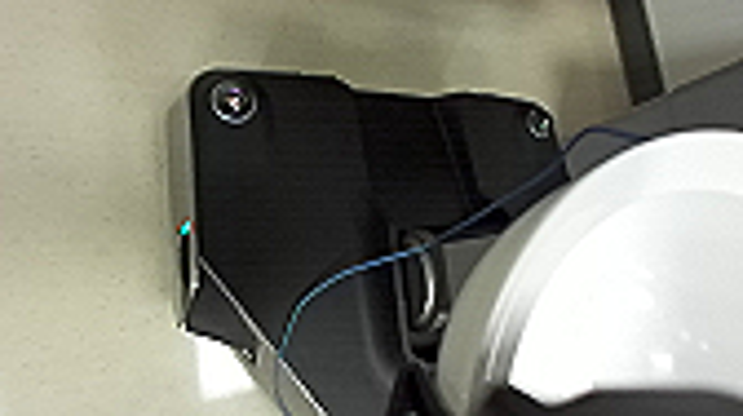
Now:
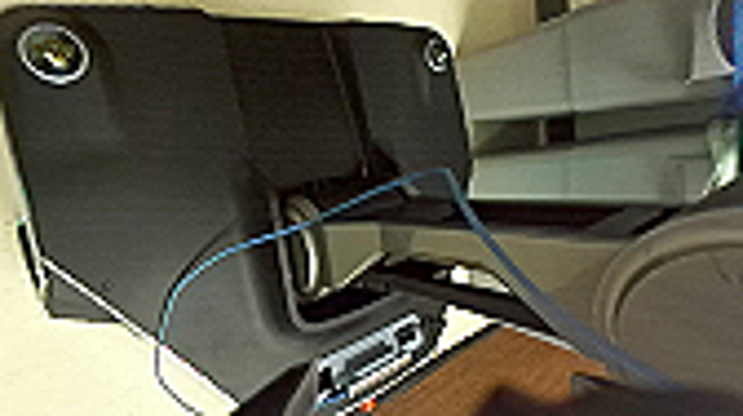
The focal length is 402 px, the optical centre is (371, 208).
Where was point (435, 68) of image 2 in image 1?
[537, 134]
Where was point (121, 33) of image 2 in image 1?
[282, 93]
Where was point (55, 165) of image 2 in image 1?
[221, 186]
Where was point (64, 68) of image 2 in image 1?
[237, 113]
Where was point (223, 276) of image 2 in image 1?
[341, 302]
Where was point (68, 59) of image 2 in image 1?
[241, 107]
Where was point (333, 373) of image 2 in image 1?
out of view
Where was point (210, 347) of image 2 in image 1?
[324, 369]
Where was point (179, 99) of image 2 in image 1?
[318, 143]
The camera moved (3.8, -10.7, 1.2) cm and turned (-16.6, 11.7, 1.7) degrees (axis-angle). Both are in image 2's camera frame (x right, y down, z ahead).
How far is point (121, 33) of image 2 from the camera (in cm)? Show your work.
Same point in image 1: (282, 93)
Lens distortion: small
Without the rotation = (282, 93) rotated by (16.6, -11.7, -1.7) degrees = (163, -60)
Disparity in y = -60 - 33 = -93 px
Pixels from centre = -60 - 208 = -268 px
Depth = (focal length * move down - pixels from centre * move ahead) / disparity = (402 * (-10.7) - (-268) * 1.2) / (-93) = (-4301.4 - (-321.6)) / (-93) = -3979.8 / (-93) = 42.8 cm
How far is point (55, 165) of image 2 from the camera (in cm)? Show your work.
Same point in image 1: (221, 186)
Lens distortion: small
Without the rotation = (221, 186) rotated by (16.6, -11.7, -1.7) degrees = (101, 61)
Disparity in y = 61 - 165 = -104 px
Pixels from centre = 61 - 208 = -147 px
Depth = (focal length * move down - pixels from centre * move ahead) / disparity = (402 * (-10.7) - (-147) * 1.2) / (-104) = (-4301.4 - (-176.4)) / (-104) = -4125 / (-104) = 39.7 cm
